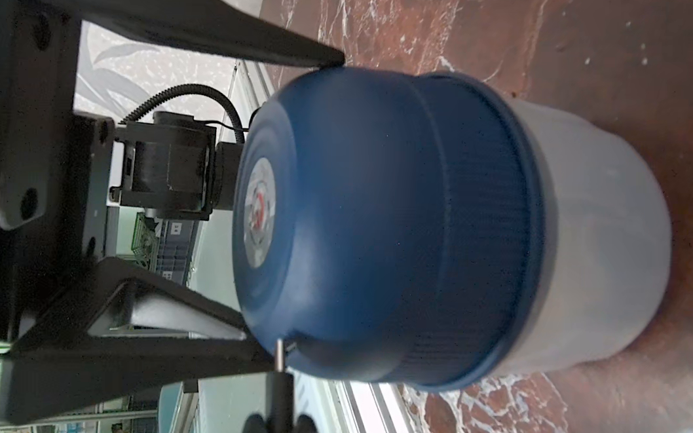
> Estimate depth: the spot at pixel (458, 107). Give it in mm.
116
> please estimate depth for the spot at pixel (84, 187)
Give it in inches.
5.4
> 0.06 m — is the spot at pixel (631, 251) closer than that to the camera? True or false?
False.
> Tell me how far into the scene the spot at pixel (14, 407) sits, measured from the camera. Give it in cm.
10.2
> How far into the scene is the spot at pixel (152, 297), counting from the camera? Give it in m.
0.150
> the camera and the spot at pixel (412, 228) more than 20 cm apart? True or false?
False.
